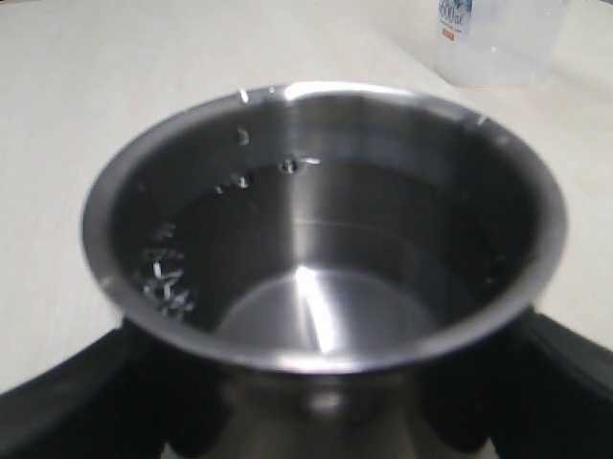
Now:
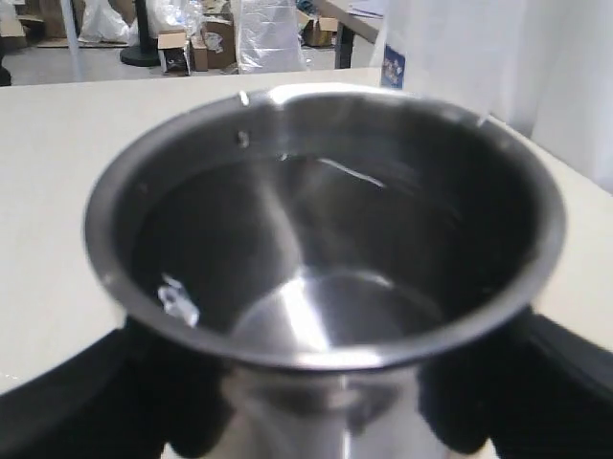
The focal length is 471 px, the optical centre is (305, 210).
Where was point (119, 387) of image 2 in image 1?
on the gripper
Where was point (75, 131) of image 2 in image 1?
[95, 29]
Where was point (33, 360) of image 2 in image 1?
[53, 229]
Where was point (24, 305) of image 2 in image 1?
[43, 179]
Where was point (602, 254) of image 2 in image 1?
out of view
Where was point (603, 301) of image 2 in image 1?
out of view
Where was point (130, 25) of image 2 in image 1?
out of view
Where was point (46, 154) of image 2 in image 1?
[65, 49]
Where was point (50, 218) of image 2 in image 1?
[70, 102]
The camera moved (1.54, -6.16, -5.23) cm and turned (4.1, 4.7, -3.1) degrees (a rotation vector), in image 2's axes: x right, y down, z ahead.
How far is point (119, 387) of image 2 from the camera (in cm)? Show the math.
Same point in image 1: it moves with the camera, so can't triangulate
Estimated depth ~ 7.9 cm
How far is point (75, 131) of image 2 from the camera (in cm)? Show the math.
Same point in image 1: (95, 29)
Lens distortion: small
Without the rotation = (95, 29) rotated by (-4.1, -4.7, 3.1) degrees = (63, 48)
Parallax in y = 48 - 131 = -83 px
Pixels from centre = 48 - 210 = -162 px
Depth = (focal length * move down - pixels from centre * move ahead) / parallax = (471 * (-6.16) - (-162) * (-5.23)) / (-83) = (-2901.36 - 847.26) / (-83) = -3748.62 / (-83) = 45.2 cm
